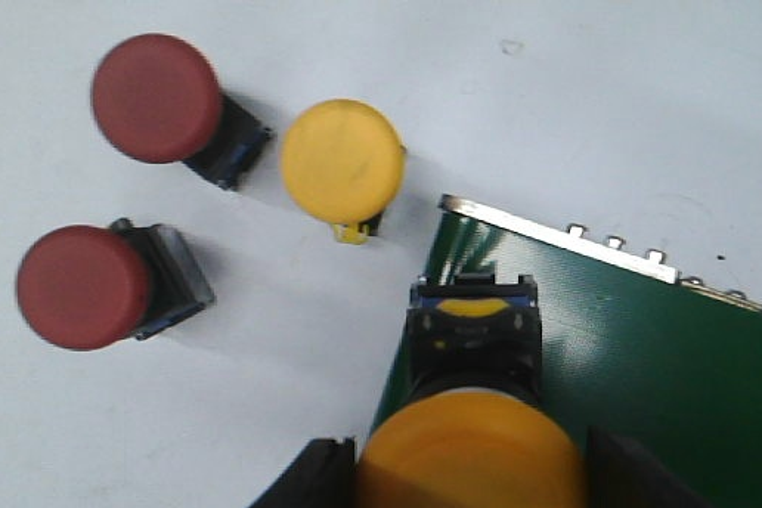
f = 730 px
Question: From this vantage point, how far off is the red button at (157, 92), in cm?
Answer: 22.3cm.

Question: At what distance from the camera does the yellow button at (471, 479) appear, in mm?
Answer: 113mm.

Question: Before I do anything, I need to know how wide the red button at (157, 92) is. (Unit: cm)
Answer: 3.8cm.

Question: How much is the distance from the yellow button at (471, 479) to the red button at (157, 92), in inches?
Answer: 6.8in.

